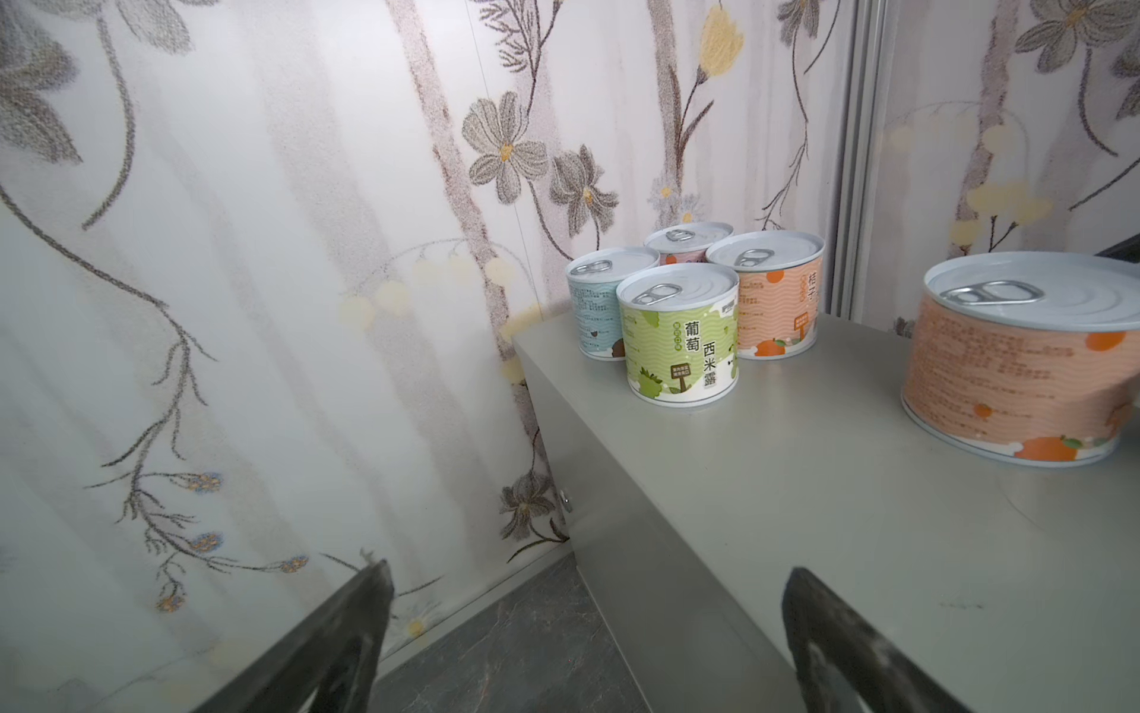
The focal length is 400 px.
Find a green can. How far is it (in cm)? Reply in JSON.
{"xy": [678, 300], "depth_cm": 22.9}
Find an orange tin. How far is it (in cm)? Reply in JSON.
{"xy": [1023, 375], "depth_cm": 15.5}
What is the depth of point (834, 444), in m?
0.197
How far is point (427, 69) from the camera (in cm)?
38.0
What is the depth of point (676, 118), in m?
0.529
